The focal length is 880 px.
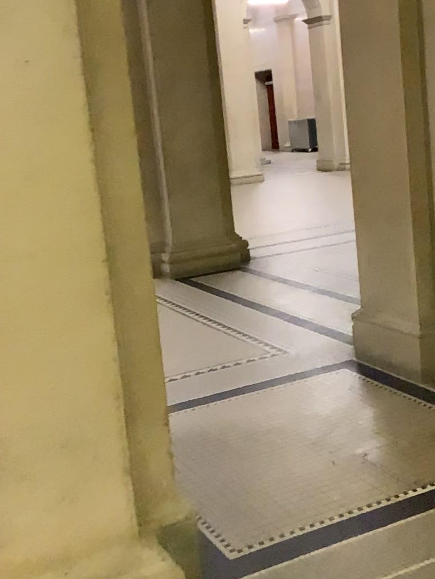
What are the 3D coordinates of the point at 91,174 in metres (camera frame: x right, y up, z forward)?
(-0.33, 0.30, 2.33)

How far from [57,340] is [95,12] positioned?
0.90m

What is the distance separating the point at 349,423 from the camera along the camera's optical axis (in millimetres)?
3928

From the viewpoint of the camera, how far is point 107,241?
2.36 meters

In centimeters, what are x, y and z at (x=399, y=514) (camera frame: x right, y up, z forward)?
(62, -77, 303)

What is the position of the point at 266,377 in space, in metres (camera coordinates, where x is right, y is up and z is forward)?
(0.25, -0.46, 4.62)

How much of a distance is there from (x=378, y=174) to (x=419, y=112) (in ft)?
1.22

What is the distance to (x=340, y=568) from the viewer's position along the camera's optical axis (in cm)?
275

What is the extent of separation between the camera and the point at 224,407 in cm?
427

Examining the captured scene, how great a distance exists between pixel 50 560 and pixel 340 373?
8.16 ft

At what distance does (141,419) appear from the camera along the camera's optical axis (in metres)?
2.58

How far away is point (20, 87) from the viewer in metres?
2.20

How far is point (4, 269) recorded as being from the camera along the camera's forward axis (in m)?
2.25

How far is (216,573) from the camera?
2807 mm

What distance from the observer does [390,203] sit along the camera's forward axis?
14.2 ft
